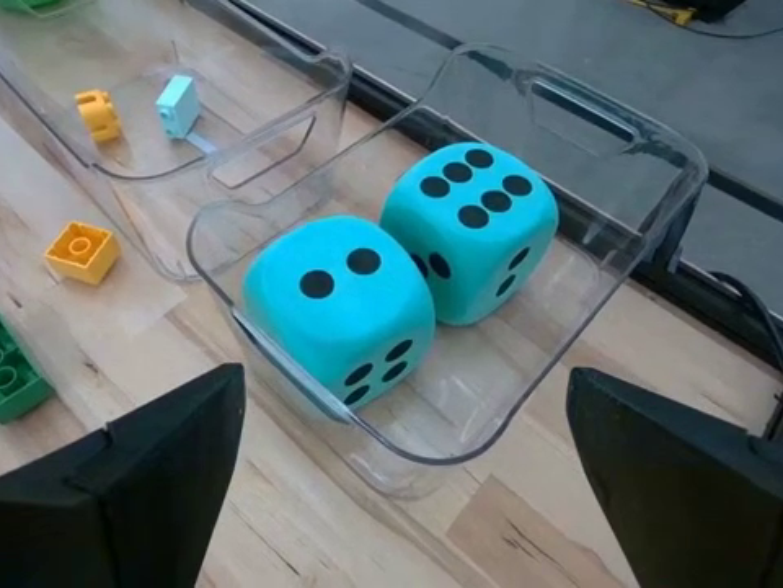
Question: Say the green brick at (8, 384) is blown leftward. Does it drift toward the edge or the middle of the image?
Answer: the edge

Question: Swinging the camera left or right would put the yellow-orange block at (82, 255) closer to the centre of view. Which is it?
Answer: left

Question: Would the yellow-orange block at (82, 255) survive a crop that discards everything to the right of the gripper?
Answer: yes

